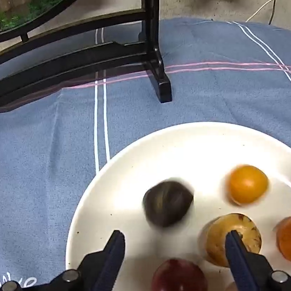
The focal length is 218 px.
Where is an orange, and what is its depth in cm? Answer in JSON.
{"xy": [247, 184], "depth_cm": 18.1}
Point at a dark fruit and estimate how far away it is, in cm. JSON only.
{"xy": [167, 203], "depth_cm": 16.3}
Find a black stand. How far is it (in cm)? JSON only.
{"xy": [61, 63], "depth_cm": 24.7}
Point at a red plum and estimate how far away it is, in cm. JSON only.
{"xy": [178, 285], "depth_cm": 13.2}
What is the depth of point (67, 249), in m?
0.150
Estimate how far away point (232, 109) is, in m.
0.271
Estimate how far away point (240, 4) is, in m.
0.722
